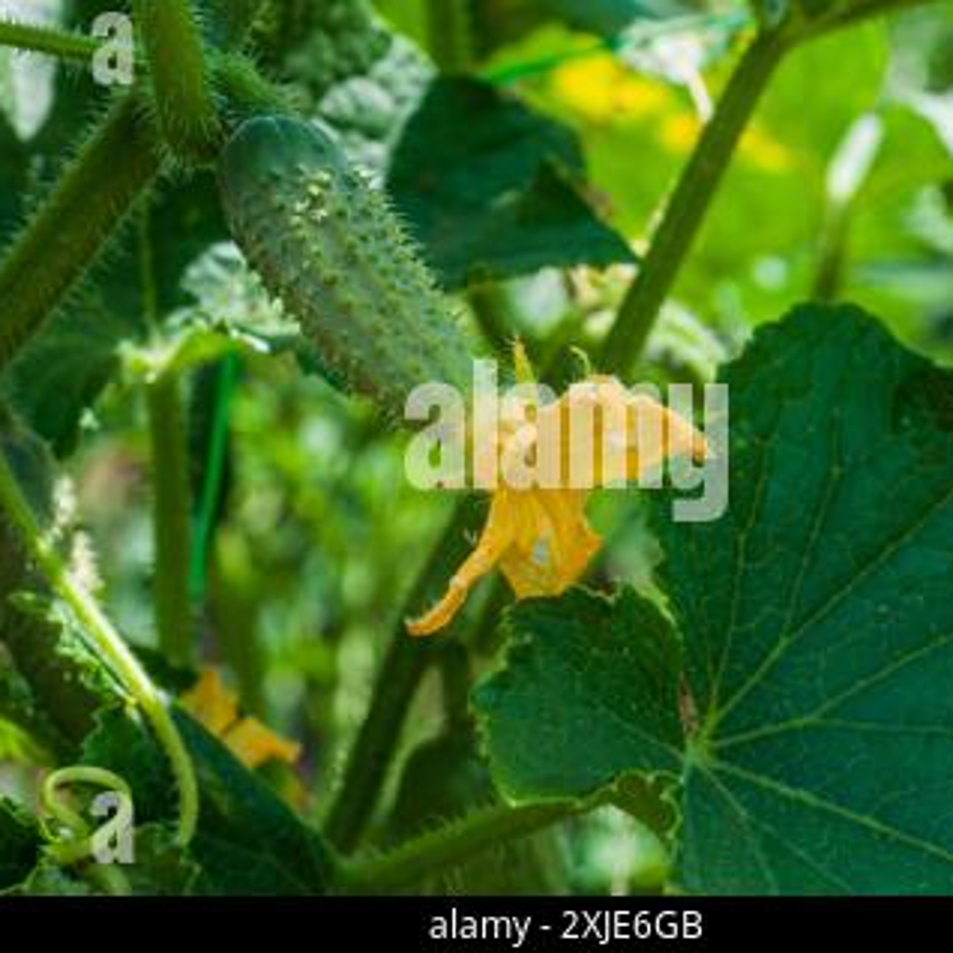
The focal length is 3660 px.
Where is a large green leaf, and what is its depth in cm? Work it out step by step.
Pixel: (495, 187)
Edges: (409, 121), (606, 265)
Size in pixels = sqrt((606 - 409)**2 + (265 - 121)**2) = 244 px
Physical size ~ 5.4 cm
Distance = focal length * physical size / size in pixels = 3660 * 5.4 / 244 = 81.0 cm
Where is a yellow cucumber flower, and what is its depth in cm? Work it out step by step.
Pixel: (558, 483)
Edges: (421, 636), (639, 394)
Size in pixels = sqrt((639 - 421)**2 + (636 - 394)**2) = 326 px
Physical size ~ 5.4 cm
Distance = focal length * physical size / size in pixels = 3660 * 5.4 / 326 = 60.6 cm
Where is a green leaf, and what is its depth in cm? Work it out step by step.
Pixel: (226, 810)
Edges: (100, 723), (325, 891)
Size in pixels = sqrt((325 - 100)**2 + (891 - 723)**2) = 281 px
Physical size ~ 5.5 cm
Distance = focal length * physical size / size in pixels = 3660 * 5.5 / 281 = 71.6 cm
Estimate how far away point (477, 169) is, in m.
0.813
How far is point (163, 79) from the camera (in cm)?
63.0
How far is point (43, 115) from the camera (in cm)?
80.8
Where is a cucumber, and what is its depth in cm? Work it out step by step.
Pixel: (340, 262)
Edges: (241, 127), (463, 391)
Size in pixels = sqrt((463 - 241)**2 + (391 - 127)**2) = 345 px
Physical size ~ 5.8 cm
Distance = focal length * physical size / size in pixels = 3660 * 5.8 / 345 = 61.5 cm
